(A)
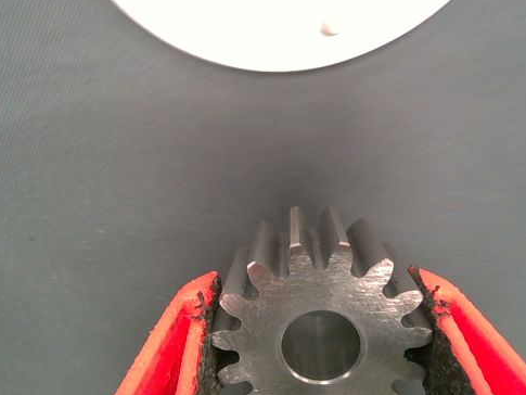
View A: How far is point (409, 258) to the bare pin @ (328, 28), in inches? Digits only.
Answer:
3.0
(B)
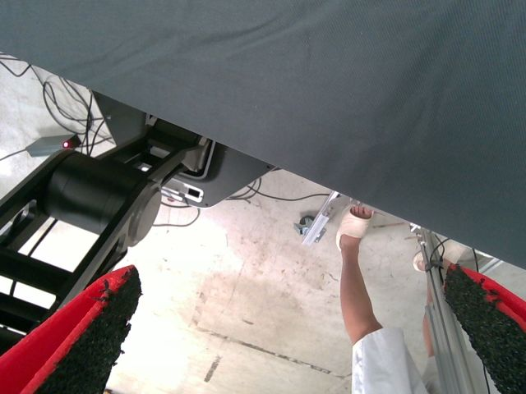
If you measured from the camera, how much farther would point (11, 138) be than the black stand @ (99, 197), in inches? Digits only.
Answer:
27.8
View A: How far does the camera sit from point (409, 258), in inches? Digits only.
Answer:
5.3
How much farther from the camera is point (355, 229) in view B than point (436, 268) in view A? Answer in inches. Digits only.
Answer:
39.8
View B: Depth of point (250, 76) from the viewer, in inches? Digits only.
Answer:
8.2
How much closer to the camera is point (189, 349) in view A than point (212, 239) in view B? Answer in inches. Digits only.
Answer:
51.3
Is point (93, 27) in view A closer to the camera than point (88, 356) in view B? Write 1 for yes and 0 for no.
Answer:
0
